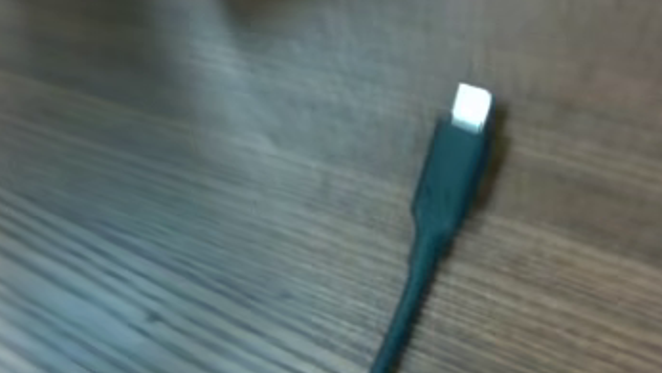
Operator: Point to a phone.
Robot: Not in view.
Operator: From this vantage point, how far off is the metal-tipped plug? A rough figure will do. Write numbers in words.
Robot: Thirteen centimetres.
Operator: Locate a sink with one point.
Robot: Not in this picture.
